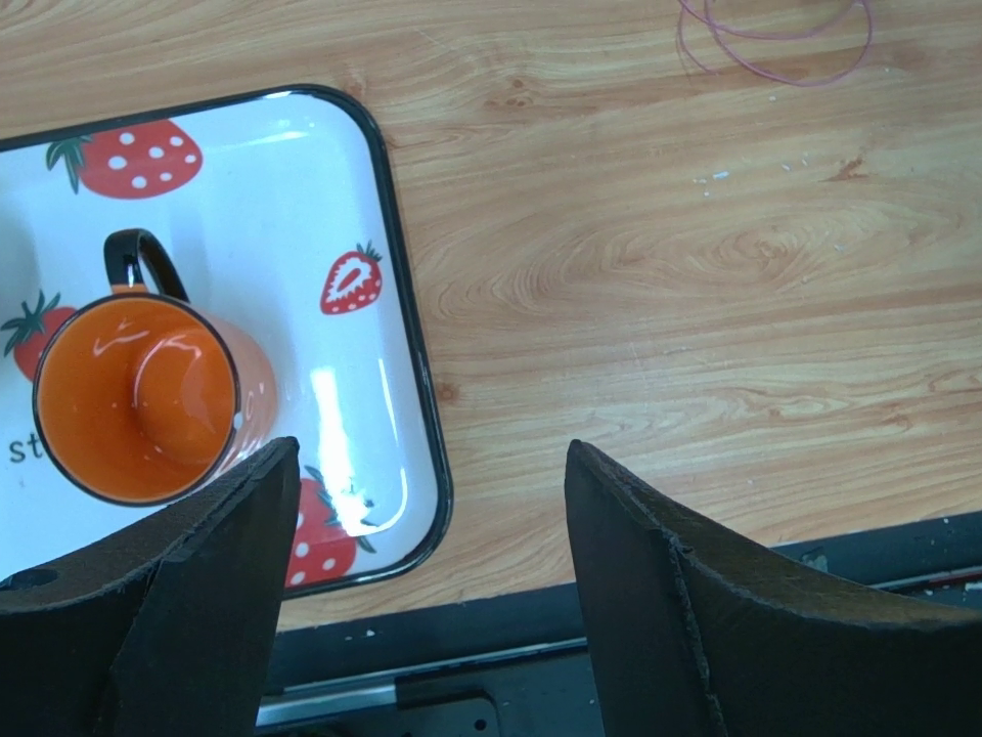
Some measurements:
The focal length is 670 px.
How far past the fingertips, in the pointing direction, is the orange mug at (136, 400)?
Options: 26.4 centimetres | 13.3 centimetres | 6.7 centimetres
13.3 centimetres
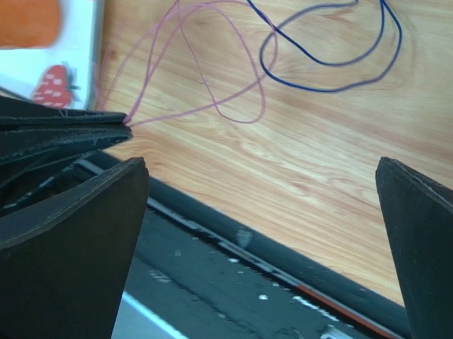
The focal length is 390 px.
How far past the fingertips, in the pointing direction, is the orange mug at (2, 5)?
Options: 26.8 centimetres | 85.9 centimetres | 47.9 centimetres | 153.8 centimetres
26.8 centimetres
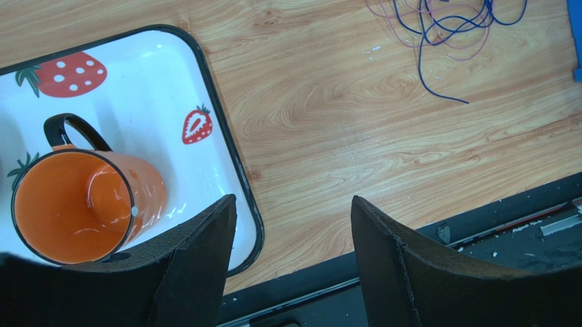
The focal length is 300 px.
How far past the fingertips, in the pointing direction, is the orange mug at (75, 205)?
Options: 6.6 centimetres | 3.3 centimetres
6.6 centimetres
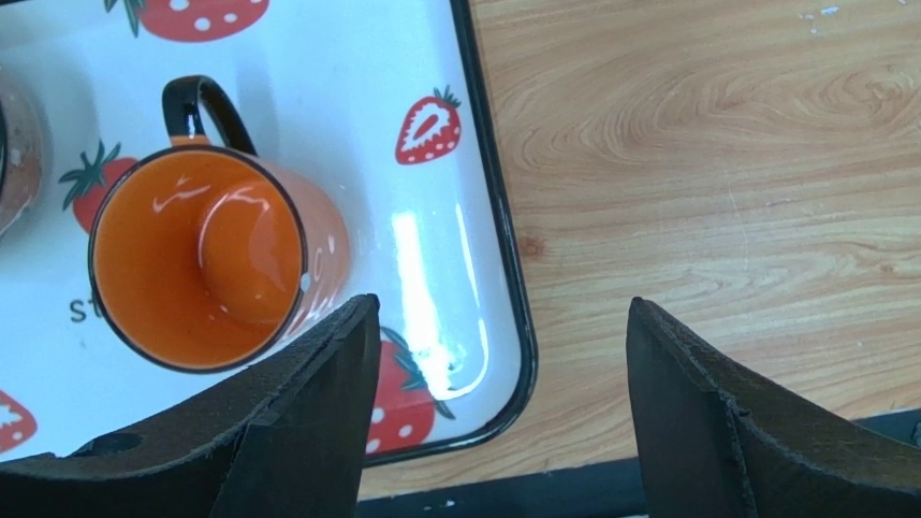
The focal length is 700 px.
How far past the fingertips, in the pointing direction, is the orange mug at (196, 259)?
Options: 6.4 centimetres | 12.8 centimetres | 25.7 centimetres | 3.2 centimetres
12.8 centimetres
